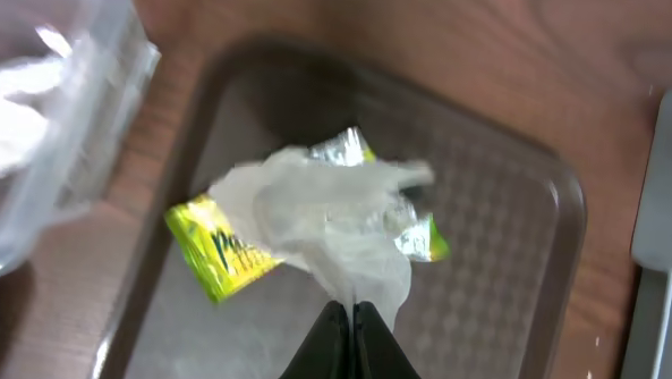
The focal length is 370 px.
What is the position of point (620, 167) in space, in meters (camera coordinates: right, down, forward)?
(0.252, -0.020, 0.316)

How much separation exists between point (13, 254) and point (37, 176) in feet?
0.084

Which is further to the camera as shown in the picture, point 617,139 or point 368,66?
point 617,139

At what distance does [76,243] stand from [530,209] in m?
0.308

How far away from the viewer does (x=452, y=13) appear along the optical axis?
268 mm

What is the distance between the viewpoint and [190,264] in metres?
0.214

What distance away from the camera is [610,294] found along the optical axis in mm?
314

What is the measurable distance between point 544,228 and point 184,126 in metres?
0.275

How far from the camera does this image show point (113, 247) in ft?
0.683

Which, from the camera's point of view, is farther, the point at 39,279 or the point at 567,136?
the point at 567,136

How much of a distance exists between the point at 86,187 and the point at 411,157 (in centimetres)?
19.3

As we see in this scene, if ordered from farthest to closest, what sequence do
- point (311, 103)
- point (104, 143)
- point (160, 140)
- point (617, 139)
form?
point (617, 139)
point (311, 103)
point (160, 140)
point (104, 143)

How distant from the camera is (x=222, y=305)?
223 millimetres

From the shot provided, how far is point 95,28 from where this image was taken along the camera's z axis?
0.140m

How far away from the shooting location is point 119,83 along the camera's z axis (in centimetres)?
18.3

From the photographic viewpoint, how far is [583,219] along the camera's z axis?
290mm

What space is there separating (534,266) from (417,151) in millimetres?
136

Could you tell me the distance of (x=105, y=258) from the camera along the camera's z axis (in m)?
0.207

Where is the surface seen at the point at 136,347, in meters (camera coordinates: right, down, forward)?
(-0.113, 0.090, 0.210)

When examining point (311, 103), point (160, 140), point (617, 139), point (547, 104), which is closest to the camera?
point (160, 140)

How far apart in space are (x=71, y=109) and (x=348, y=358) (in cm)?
12.1

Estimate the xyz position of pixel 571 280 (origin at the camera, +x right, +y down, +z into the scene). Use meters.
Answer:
(0.189, 0.073, 0.287)

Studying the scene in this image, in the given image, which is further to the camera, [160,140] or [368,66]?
[368,66]
